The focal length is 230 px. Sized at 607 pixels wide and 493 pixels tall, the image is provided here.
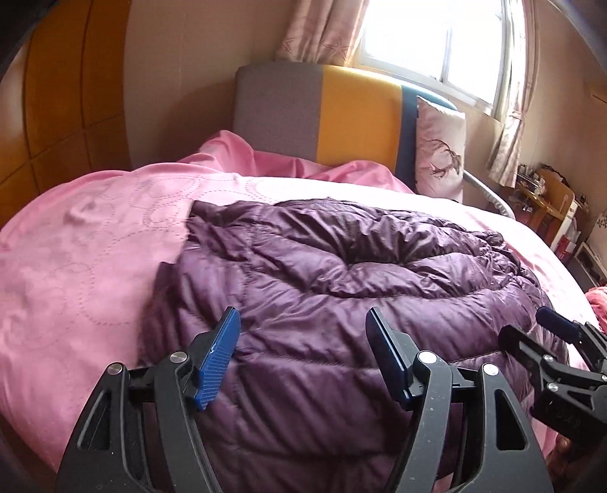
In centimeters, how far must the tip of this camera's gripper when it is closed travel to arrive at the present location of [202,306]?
7.5

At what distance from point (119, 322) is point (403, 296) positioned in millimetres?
259

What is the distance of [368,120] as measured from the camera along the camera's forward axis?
893 mm

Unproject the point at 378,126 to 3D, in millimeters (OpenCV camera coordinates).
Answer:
(334, -563, 905)

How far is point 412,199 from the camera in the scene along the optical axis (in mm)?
468

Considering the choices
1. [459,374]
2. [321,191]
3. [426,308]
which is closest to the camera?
[459,374]

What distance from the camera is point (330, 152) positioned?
957 mm

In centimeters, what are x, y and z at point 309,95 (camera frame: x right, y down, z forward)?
(2.2, -66.7, 84.0)

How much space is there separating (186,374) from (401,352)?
0.078 metres

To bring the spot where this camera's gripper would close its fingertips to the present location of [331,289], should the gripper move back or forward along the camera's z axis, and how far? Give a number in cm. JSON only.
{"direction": "forward", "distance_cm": 3.8}

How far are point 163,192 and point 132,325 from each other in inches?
11.41

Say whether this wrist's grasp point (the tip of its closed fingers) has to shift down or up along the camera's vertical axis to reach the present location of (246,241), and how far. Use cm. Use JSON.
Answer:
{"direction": "up", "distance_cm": 4.4}

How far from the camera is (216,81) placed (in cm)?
94.7

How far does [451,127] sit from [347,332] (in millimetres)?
1124

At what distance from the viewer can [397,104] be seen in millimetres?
860

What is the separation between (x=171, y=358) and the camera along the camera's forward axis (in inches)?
2.68

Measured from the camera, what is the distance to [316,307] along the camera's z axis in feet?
0.504

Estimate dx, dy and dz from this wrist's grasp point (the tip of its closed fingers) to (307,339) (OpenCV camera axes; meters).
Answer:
(0.002, 0.018, 0.005)

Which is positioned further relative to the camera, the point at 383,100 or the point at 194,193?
the point at 383,100

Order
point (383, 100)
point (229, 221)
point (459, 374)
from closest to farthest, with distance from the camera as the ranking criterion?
point (459, 374)
point (229, 221)
point (383, 100)

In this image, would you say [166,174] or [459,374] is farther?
[166,174]

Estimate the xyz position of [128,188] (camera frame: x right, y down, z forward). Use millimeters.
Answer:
(-373, -136, 381)

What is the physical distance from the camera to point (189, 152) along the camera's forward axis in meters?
1.167

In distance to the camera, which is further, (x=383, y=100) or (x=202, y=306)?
(x=383, y=100)

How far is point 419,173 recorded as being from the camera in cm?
94.4

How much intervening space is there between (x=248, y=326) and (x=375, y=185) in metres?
0.855

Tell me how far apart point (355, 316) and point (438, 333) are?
5.9 cm
